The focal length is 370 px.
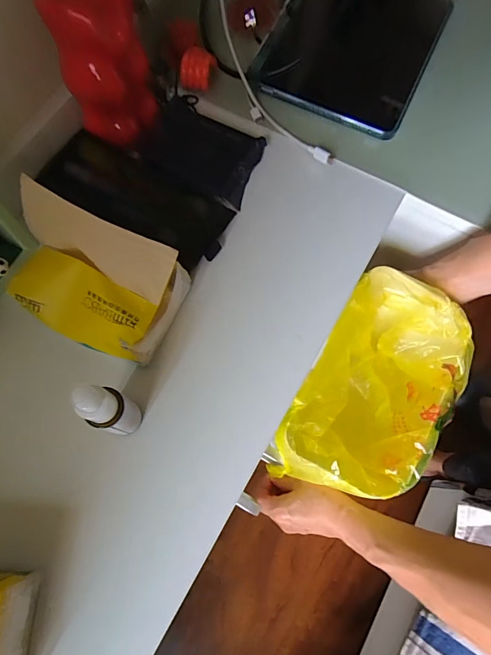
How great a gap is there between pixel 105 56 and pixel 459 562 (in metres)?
0.536

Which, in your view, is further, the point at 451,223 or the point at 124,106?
the point at 451,223

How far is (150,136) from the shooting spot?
0.426 meters

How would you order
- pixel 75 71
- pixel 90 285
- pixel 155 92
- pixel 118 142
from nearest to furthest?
pixel 90 285 → pixel 75 71 → pixel 118 142 → pixel 155 92

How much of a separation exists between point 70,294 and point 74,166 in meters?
0.176

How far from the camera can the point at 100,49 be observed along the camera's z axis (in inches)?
13.63

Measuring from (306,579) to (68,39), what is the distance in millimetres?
1165

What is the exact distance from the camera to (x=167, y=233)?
389mm

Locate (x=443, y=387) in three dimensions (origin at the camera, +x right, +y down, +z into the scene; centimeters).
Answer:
(21.0, 6.6, 39.9)

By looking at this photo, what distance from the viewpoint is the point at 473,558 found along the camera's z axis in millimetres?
299

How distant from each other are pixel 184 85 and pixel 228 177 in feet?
0.502

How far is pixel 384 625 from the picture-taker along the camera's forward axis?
0.689 m

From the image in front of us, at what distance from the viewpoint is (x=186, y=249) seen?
381mm

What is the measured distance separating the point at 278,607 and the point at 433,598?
803mm

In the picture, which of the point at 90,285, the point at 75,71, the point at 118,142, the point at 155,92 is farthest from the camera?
the point at 155,92

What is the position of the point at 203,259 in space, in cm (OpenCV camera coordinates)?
(-4.5, -6.8, 38.8)

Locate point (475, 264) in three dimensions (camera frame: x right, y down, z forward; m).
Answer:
(0.238, -0.063, 0.404)

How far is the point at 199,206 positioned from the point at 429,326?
0.943 feet

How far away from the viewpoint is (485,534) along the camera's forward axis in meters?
0.556

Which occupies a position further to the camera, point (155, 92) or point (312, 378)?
point (155, 92)

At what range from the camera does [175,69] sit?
0.484 meters

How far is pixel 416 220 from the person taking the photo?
0.477 metres

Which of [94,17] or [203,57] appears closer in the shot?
[94,17]
